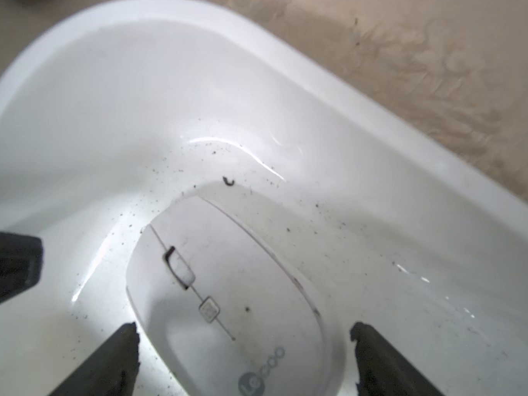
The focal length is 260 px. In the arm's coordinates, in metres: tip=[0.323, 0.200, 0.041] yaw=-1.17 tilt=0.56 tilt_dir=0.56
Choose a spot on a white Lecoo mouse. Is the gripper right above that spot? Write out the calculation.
White Lecoo mouse: pixel (232, 304)
Spot straight below the gripper: (247, 341)
Gap right in the image ≈ -0.006 m
Gap up in the image ≈ 0.012 m
Image right, in the arm's axes = (cos(yaw), sin(yaw)) = (cos(-1.17), sin(-1.17)) = (0.390, -0.921)
Image up, in the arm's axes = (-sin(yaw), cos(yaw)) = (0.921, 0.390)
Move = gap right * image right + gap up * image up = -0.006 * (0.390, -0.921) + 0.012 * (0.921, 0.390) = (0.009, 0.010) m
Target = tip + move = (0.323, 0.200) + (0.009, 0.010) = (0.332, 0.210) m
Length of the move = sqrt(0.009^2 + 0.010^2) = 0.013 m
Lined up (within 0.02 m)? 0.013 < 0.02, so yes
